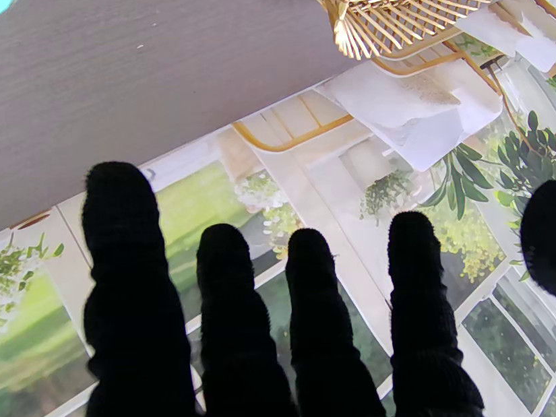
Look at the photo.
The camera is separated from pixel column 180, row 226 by 51.2 cm.
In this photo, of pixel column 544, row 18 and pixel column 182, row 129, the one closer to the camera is pixel column 182, row 129.
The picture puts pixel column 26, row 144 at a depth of 33.8 cm.
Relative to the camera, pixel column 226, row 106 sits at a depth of 49.9 cm.
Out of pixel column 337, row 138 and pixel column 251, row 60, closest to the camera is pixel column 251, row 60.
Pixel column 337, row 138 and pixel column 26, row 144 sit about 39.6 cm from each other.
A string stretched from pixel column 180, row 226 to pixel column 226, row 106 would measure 17.2 cm.
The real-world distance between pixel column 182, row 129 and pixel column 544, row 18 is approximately 113.3 cm.
